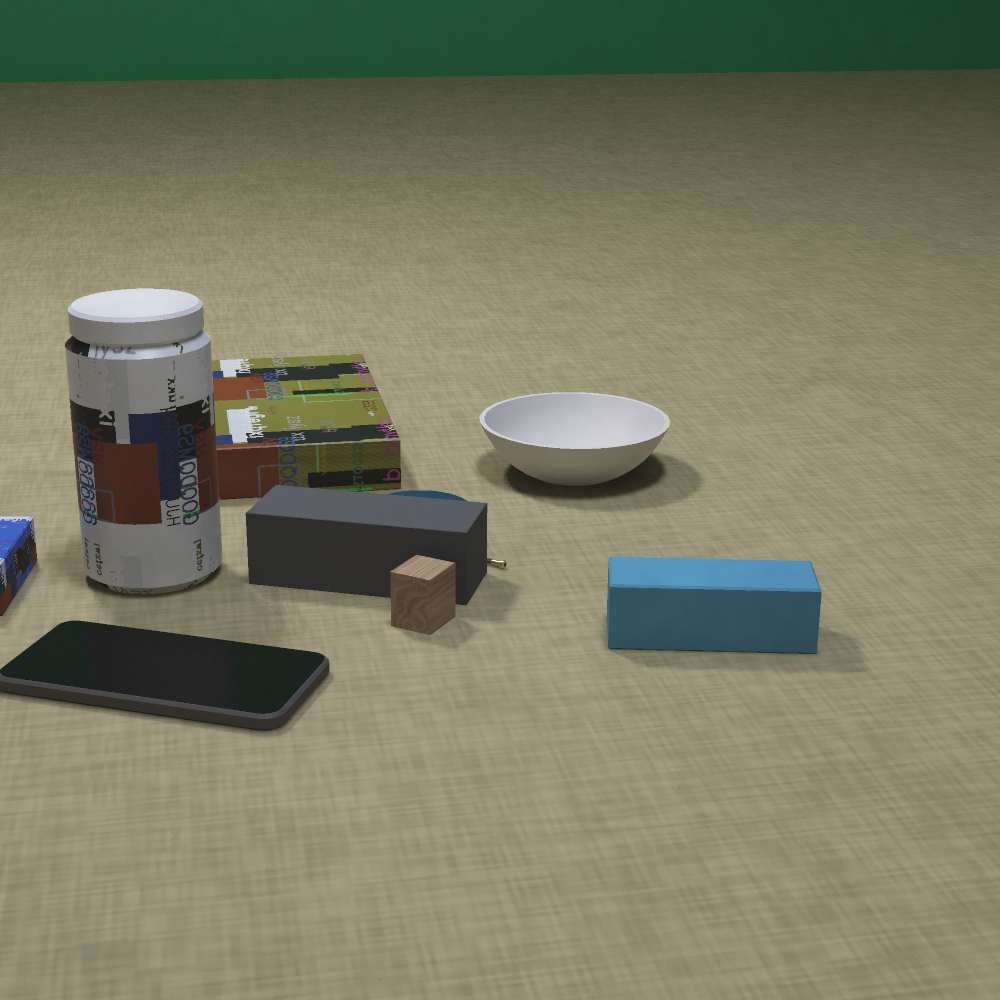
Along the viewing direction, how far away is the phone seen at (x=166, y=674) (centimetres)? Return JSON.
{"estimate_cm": 75.9}
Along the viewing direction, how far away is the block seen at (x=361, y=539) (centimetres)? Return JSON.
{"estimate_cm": 85.6}
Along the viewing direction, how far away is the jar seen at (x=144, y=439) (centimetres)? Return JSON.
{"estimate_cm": 83.1}
